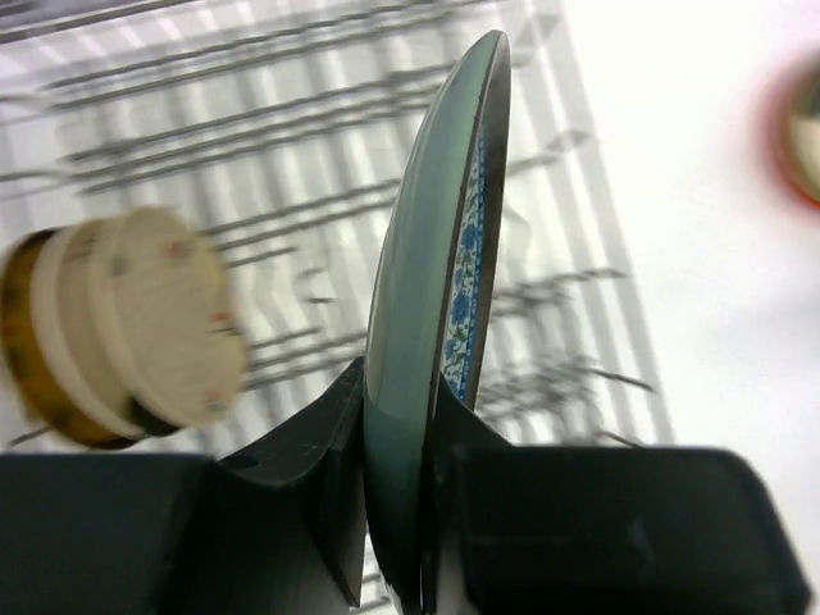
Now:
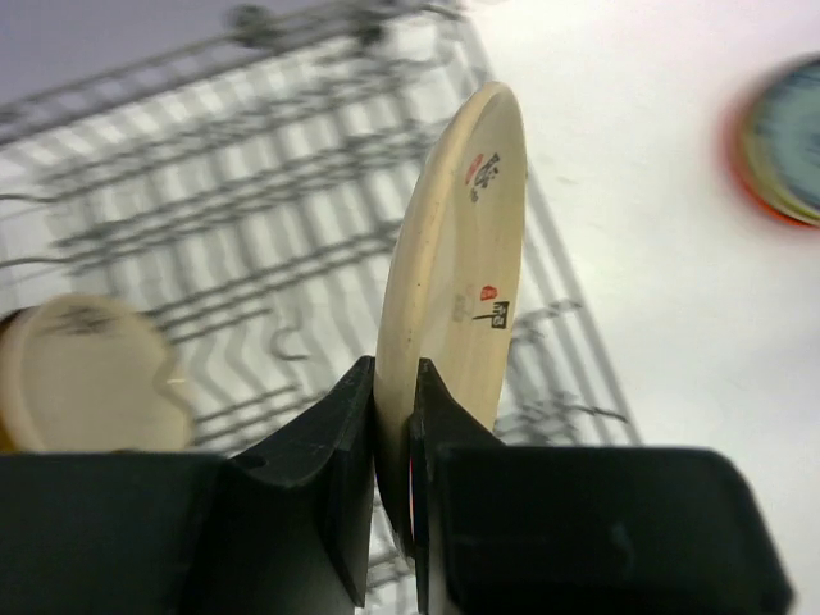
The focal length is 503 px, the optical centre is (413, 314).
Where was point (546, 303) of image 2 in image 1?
[579, 267]
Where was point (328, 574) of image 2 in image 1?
on the gripper
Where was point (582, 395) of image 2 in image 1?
[603, 360]
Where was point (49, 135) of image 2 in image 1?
[59, 32]
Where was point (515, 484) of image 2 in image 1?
on the gripper
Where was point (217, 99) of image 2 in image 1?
[248, 11]
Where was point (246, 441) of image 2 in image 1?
[265, 383]
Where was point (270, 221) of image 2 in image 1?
[301, 154]
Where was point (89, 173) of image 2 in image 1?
[104, 81]
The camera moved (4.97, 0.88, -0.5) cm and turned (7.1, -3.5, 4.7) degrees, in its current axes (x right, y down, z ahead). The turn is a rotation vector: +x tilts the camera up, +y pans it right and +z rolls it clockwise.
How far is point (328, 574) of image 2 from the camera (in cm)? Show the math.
Same point in image 1: it moves with the camera, so can't triangulate
Estimated depth ≈ 7.1 cm
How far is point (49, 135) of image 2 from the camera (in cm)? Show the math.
Same point in image 1: (59, 32)
Lens distortion: small
Without the rotation = (59, 32) rotated by (-7.1, 3.5, -4.7) degrees = (103, 143)
Parallax in x = 103 - 49 = 54 px
Pixels from centre = 103 - 413 = -310 px
Depth = (focal length × move right - pixels from centre × move ahead) / parallax = (503 × 4.97 - (-310) × (-0.5)) / 54 = (2499.91 - 155) / 54 = 2344.91 / 54 = 43.4 cm
